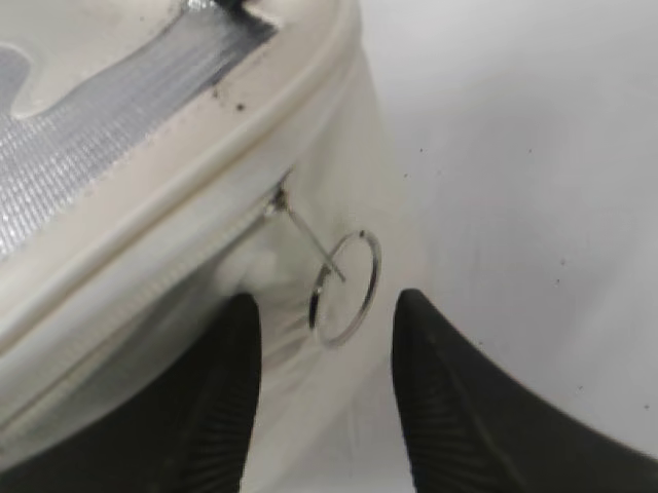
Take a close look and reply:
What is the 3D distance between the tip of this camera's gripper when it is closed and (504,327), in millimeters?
95

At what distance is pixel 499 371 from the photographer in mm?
84

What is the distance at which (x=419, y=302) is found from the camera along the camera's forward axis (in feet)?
0.361

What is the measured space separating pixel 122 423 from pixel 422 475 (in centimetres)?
5.7

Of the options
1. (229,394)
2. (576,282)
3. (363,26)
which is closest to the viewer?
(229,394)

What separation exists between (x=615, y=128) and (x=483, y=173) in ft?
0.180

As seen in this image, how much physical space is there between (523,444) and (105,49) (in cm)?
10.9

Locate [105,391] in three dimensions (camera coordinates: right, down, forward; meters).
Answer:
(-0.042, 0.030, 0.094)

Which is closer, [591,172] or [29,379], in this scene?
[29,379]

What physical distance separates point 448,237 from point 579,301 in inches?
2.10

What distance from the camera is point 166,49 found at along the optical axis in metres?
0.105

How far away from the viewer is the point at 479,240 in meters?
0.206

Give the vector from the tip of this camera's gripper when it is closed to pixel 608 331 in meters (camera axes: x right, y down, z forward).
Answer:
(0.099, 0.011, 0.058)

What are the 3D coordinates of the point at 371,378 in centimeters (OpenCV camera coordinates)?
(1.5, 5.6, 18.6)

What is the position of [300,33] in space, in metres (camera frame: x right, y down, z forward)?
(-0.005, -0.034, 0.087)

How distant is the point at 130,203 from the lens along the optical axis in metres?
0.079

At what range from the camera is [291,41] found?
3.43 inches

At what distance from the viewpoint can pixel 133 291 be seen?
0.078 m

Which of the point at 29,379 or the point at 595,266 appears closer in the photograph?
the point at 29,379

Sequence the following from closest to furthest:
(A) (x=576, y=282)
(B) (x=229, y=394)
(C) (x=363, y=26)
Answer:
(B) (x=229, y=394), (A) (x=576, y=282), (C) (x=363, y=26)

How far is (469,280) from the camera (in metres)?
0.200

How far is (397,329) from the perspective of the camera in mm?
112

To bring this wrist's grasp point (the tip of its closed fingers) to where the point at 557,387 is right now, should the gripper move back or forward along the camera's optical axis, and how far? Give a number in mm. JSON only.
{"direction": "forward", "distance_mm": 55}

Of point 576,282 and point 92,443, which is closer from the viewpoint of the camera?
point 92,443

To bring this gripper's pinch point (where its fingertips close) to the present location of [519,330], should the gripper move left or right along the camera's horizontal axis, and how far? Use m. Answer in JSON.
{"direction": "right", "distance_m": 0.071}

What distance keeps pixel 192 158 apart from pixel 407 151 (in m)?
0.166
